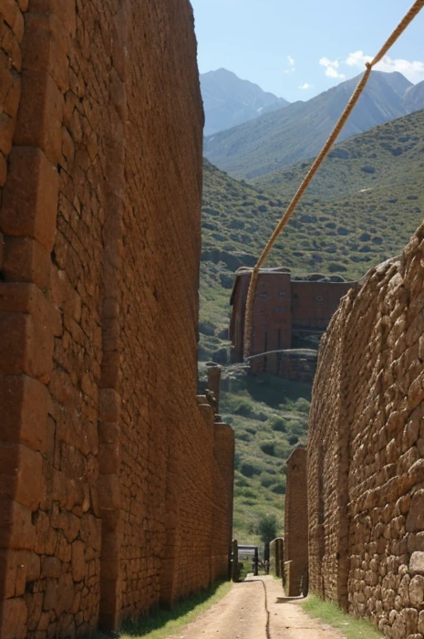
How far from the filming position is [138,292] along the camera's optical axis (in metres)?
8.65

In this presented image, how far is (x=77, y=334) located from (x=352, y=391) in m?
5.64

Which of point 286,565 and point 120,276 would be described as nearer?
point 120,276

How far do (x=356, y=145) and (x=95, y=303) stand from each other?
248 feet

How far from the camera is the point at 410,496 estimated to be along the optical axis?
667 centimetres

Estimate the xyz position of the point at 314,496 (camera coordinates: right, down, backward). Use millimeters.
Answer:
(2058, 3555, -16652)

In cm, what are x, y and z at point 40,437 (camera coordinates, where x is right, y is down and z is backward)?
(-98, 68, -478)

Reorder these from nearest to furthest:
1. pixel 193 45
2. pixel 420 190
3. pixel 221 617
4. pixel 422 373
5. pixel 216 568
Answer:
1. pixel 422 373
2. pixel 221 617
3. pixel 193 45
4. pixel 216 568
5. pixel 420 190

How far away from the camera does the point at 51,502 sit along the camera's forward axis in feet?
17.3

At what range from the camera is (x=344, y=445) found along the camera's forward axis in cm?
1136

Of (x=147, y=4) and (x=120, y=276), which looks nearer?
(x=120, y=276)

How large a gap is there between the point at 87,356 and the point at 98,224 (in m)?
1.14

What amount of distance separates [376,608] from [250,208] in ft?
216

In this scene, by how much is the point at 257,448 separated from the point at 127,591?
124 feet

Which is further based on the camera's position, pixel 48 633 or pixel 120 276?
pixel 120 276

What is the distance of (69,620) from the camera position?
228 inches

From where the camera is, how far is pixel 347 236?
6438cm

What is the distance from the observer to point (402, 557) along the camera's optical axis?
694cm

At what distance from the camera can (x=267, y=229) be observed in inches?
2674

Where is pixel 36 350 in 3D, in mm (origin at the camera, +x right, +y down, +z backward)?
(-986, 172, -4709)

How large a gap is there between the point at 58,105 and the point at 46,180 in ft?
1.99

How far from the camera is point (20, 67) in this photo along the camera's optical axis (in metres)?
4.91

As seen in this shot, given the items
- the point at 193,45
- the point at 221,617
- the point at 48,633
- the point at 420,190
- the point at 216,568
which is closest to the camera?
the point at 48,633
